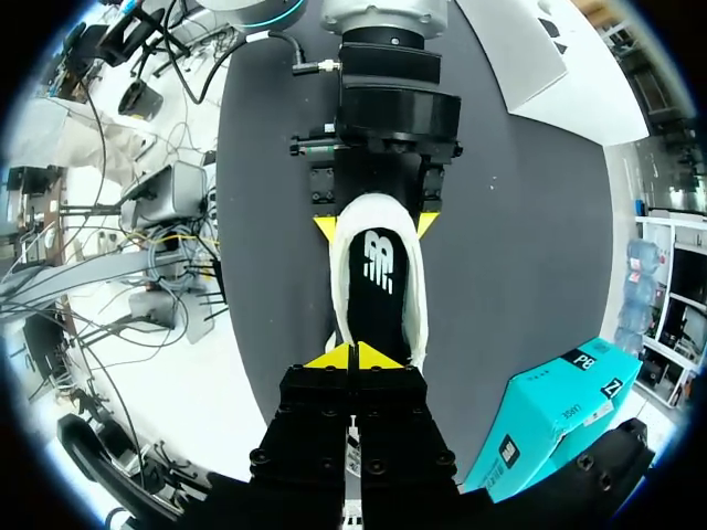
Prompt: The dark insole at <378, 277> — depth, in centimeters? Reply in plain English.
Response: Measured from the camera, the dark insole at <378, 277> is 22.9 cm away.

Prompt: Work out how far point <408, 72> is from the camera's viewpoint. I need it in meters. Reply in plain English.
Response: Looking through the camera, point <408, 72> is about 0.116 m away.

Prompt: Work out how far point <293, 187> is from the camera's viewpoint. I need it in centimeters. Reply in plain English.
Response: In this image, the depth of point <293, 187> is roughly 25.4 cm.

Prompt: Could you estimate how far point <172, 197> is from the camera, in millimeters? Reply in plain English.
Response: The depth of point <172, 197> is 677 mm.

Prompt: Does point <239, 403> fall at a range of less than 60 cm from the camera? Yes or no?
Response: no

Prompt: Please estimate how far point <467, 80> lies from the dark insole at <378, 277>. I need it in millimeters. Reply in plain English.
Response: The direct distance between point <467, 80> and the dark insole at <378, 277> works out to 302 mm.

